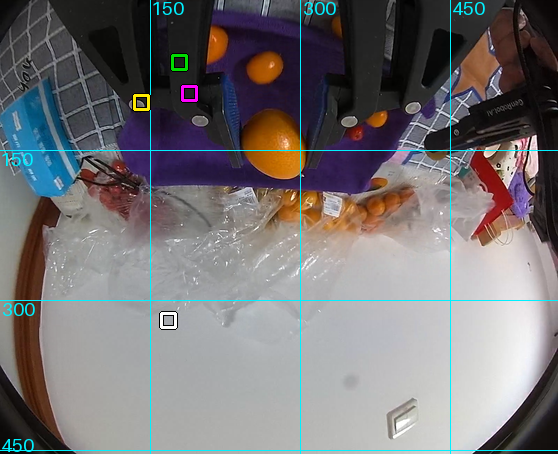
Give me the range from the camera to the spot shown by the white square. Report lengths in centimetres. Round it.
31 cm

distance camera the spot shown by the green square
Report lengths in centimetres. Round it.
5 cm

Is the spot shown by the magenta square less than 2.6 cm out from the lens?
Nope

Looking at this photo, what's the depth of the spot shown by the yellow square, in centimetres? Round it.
6 cm

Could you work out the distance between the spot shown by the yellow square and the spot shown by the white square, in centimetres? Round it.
35 cm

